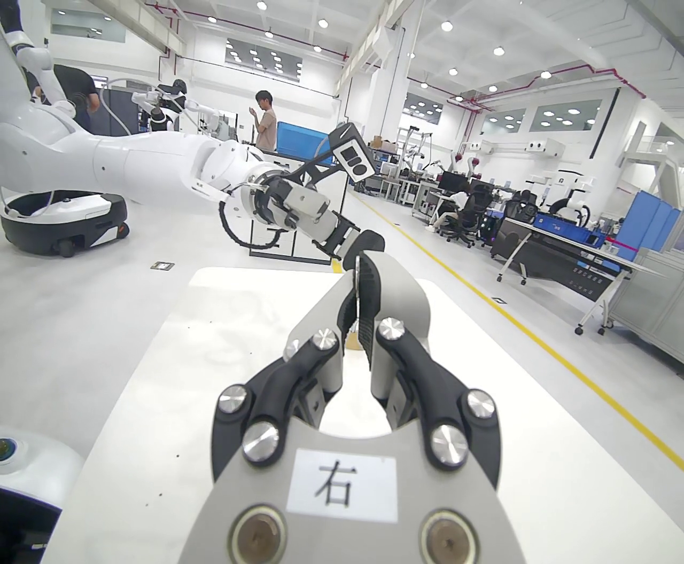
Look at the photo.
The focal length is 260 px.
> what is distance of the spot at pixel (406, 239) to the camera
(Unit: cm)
404.9
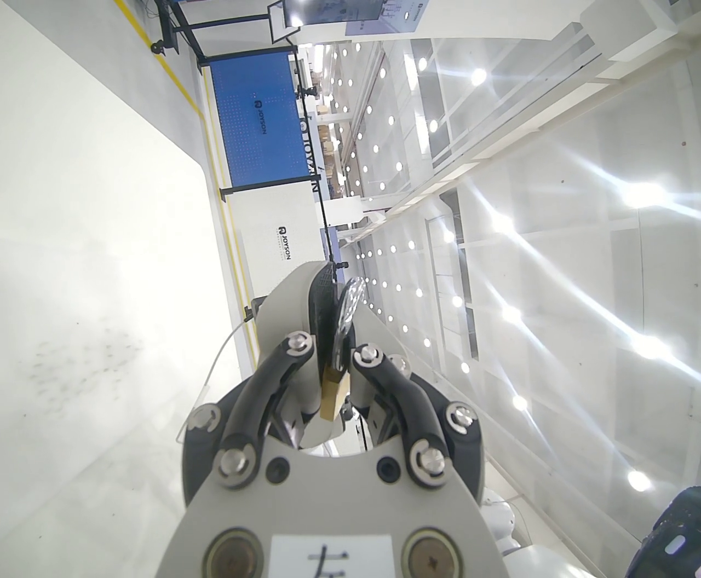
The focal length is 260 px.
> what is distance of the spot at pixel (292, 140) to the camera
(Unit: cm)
302.7
